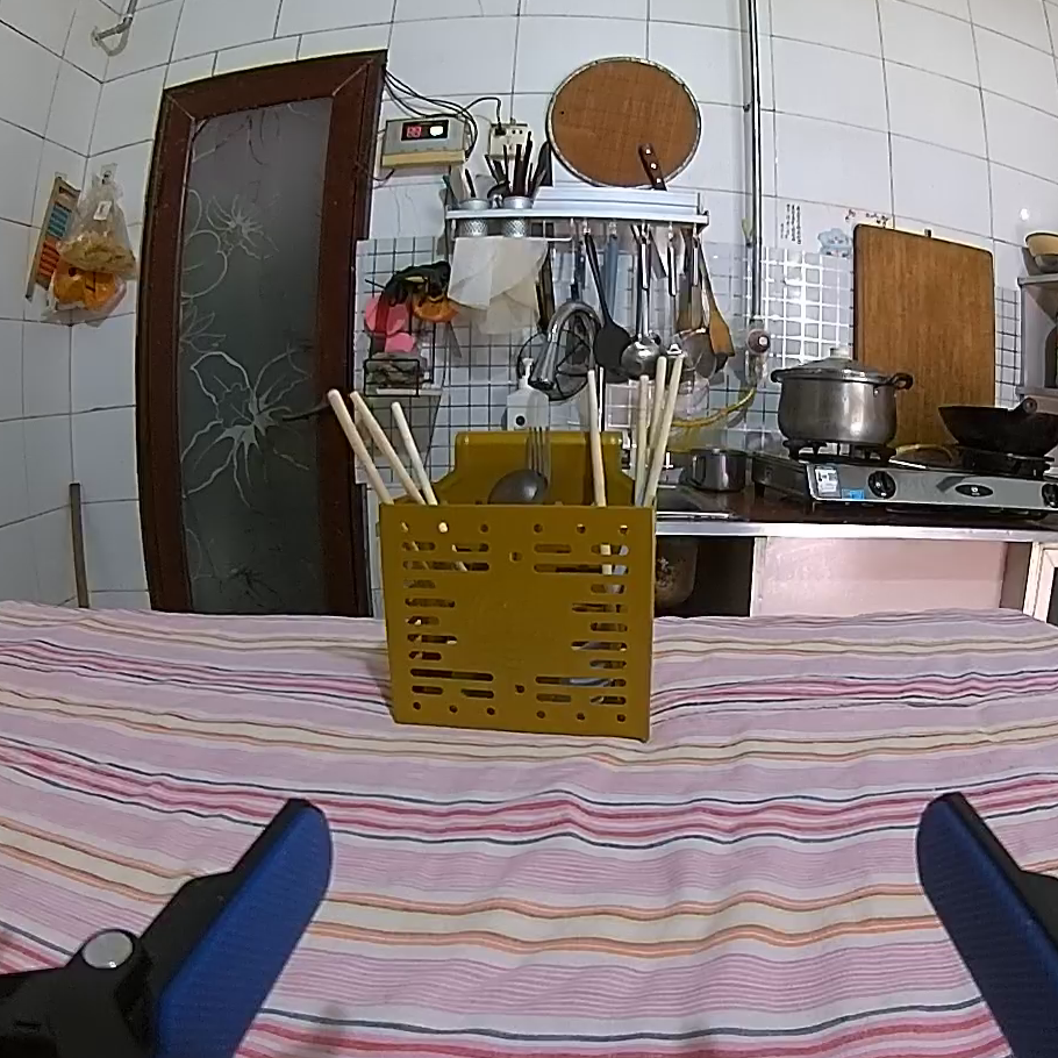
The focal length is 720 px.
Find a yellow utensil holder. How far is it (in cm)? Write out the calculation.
Location: (520, 619)
Edge pixels: (383, 583), (654, 587)
Apparent size = √((654 − 383)² + (587 − 583)²) = 271 px
Actual size ≈ 15.0 cm
Depth = focal length × actual size / apparent size = 720 × 15.0 / 271 = 39.9 cm
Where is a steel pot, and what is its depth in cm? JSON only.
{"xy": [840, 400], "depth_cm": 128.5}
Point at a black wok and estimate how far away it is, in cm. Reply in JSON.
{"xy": [1008, 427], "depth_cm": 132.7}
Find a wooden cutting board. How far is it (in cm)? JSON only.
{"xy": [923, 316], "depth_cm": 163.8}
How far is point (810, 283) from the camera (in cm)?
160.5
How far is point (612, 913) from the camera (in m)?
0.24
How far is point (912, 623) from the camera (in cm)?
56.3
